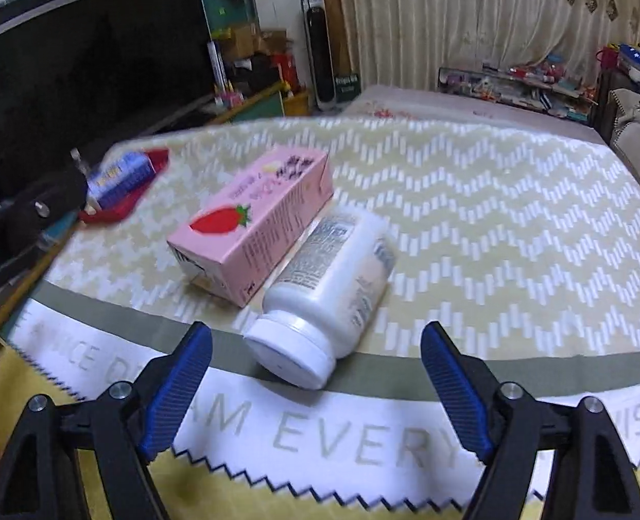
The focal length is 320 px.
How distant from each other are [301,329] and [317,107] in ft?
7.602

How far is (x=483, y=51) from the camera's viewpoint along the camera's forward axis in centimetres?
188.2

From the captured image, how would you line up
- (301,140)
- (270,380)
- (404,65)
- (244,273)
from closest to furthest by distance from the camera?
(270,380) < (244,273) < (301,140) < (404,65)

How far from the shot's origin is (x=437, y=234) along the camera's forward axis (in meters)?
0.202

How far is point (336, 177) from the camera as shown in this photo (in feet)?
0.848

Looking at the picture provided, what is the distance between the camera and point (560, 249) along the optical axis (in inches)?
6.96

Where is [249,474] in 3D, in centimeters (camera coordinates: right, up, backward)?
(-3.0, -9.5, -11.4)

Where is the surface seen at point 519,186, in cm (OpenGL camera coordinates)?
(17.2, 6.1, -22.7)

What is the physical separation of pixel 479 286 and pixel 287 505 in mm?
153

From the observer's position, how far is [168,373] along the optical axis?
0.083 m

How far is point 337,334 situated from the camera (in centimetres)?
12.6

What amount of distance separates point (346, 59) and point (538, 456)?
2.766 meters

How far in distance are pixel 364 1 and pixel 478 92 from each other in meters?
1.172

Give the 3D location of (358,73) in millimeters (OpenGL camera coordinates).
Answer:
(332, 1582, -2355)

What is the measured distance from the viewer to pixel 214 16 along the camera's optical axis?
1.598 m

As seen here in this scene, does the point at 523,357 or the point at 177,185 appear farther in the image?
the point at 177,185

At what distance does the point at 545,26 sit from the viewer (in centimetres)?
143.5

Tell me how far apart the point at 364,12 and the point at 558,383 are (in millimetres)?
2781

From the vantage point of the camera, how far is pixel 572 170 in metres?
0.220

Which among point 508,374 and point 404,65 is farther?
point 404,65

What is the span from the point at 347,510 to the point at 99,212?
0.312 m

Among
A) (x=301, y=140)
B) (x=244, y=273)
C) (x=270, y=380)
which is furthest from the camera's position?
(x=301, y=140)

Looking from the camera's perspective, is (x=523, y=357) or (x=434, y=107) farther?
(x=434, y=107)
